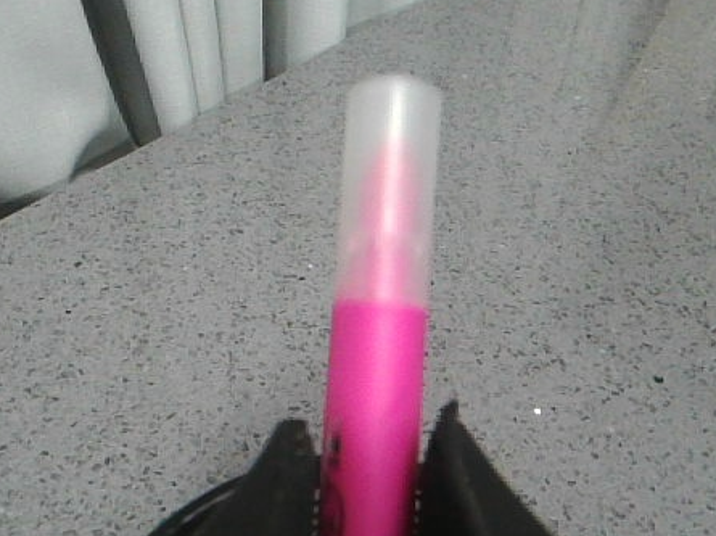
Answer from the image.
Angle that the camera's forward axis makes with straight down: 48 deg
